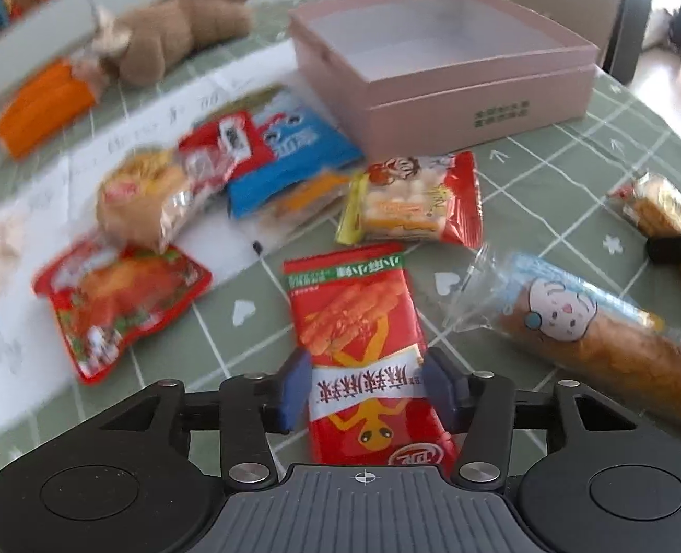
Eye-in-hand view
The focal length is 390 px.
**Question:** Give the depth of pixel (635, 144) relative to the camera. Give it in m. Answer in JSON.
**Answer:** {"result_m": 0.238}

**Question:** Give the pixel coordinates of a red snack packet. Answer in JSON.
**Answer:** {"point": [362, 338]}

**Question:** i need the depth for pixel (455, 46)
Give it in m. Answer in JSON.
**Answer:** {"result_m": 0.348}

